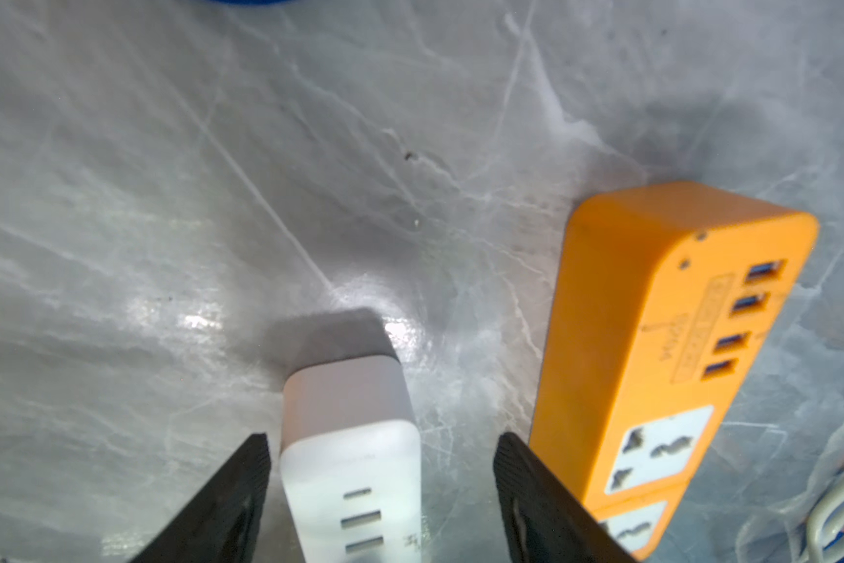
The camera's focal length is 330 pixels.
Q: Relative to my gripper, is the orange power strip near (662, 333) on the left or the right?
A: right
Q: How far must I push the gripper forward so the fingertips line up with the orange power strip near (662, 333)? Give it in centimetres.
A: 0.8
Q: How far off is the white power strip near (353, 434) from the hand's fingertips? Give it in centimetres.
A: 1.4
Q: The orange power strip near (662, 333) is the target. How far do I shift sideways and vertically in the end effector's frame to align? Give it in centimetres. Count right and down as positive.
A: [7.4, -3.3]
